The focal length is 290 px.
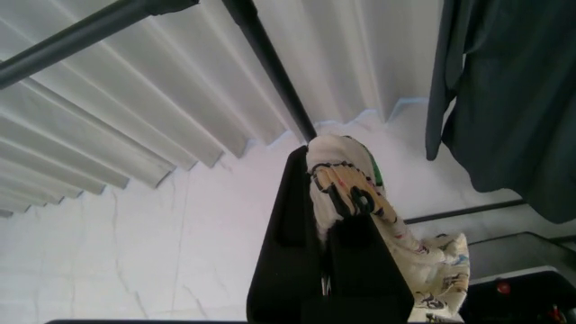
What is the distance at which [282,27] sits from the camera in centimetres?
100.0

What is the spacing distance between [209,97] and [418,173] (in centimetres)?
94.0

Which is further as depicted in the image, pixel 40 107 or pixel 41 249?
pixel 41 249

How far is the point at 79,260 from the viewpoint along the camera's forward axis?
65.94 inches

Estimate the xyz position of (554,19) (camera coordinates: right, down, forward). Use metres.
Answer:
(0.336, -0.181, 0.364)

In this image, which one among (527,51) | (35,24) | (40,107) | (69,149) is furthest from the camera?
(69,149)

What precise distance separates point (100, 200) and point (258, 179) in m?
1.102

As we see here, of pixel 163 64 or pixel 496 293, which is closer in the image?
pixel 496 293

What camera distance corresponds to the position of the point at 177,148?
149.3 cm

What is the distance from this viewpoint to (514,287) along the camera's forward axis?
2.444 feet

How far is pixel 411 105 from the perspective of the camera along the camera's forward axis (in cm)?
133.4

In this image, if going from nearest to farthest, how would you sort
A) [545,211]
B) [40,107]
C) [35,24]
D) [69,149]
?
[545,211] < [35,24] < [40,107] < [69,149]

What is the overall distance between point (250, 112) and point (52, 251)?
1567mm

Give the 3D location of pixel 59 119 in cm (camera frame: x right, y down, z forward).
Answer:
(-97.5, -19.1, 123.6)

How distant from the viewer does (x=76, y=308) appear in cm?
154.0

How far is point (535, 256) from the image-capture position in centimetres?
81.0

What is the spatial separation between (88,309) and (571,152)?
198.4 cm

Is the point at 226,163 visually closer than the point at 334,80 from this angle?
No

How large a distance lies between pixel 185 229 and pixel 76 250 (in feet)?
2.575

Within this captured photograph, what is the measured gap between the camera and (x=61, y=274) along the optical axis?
5.517 ft

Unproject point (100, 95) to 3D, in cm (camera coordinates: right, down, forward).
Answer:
(-73.9, -26.9, 114.3)

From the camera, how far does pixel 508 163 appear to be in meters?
0.615

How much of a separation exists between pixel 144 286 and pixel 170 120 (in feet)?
2.759
